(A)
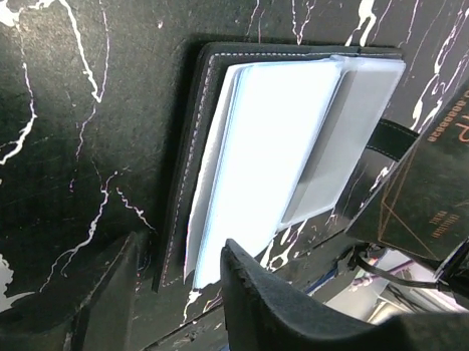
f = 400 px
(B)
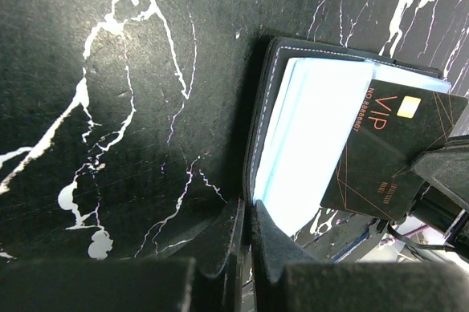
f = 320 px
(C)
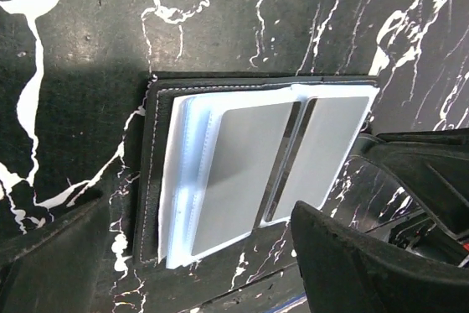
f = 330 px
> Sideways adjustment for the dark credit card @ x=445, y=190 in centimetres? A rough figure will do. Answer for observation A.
11 centimetres to the right
